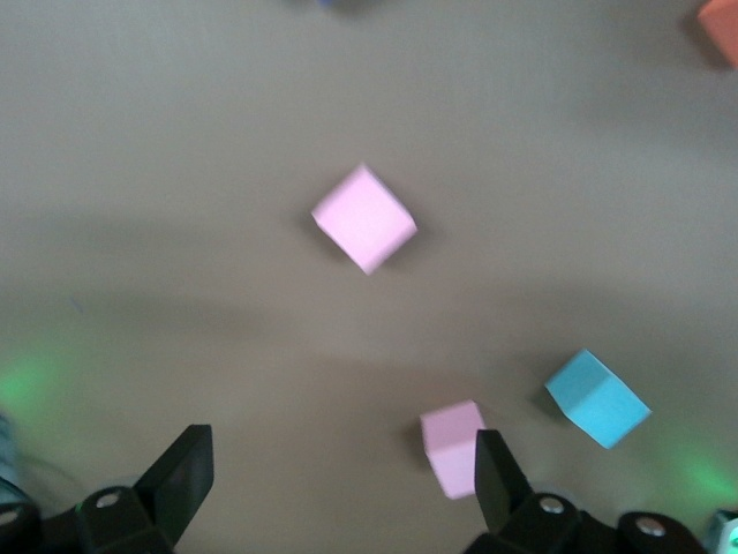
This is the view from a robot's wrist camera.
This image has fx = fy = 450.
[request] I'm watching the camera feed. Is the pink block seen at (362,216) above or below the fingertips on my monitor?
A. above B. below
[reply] A. above
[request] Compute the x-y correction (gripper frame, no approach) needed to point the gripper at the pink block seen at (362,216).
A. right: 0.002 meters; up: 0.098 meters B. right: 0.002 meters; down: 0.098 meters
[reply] A. right: 0.002 meters; up: 0.098 meters
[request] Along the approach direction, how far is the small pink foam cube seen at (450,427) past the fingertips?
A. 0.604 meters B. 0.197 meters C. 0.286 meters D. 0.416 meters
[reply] C. 0.286 meters
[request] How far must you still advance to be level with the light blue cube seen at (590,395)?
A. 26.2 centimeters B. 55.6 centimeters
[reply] A. 26.2 centimeters
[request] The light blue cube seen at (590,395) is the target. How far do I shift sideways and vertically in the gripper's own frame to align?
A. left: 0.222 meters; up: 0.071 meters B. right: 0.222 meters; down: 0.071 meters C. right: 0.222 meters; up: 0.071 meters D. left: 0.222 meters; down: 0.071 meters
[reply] B. right: 0.222 meters; down: 0.071 meters
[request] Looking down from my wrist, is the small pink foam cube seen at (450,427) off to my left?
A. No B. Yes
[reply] A. No
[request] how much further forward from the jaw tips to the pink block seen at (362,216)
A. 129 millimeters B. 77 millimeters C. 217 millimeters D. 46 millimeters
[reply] C. 217 millimeters
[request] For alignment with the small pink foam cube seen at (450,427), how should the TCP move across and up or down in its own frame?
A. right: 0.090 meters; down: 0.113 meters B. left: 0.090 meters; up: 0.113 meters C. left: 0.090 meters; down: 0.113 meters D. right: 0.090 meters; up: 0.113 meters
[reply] A. right: 0.090 meters; down: 0.113 meters
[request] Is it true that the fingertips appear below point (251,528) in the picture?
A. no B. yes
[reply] A. no
